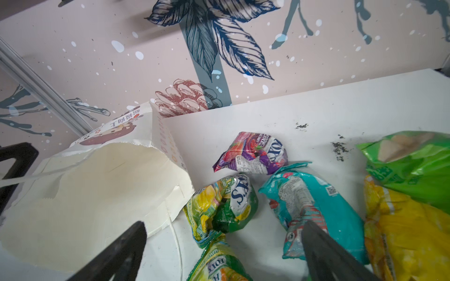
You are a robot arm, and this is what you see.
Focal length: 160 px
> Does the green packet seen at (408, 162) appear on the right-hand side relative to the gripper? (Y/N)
Y
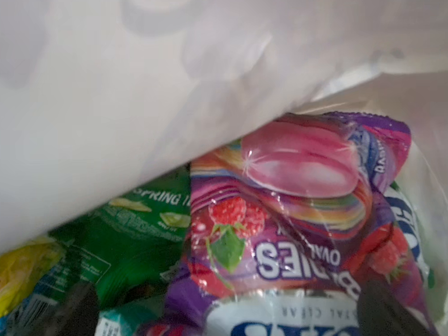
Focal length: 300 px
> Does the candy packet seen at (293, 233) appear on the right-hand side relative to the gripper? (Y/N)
Y
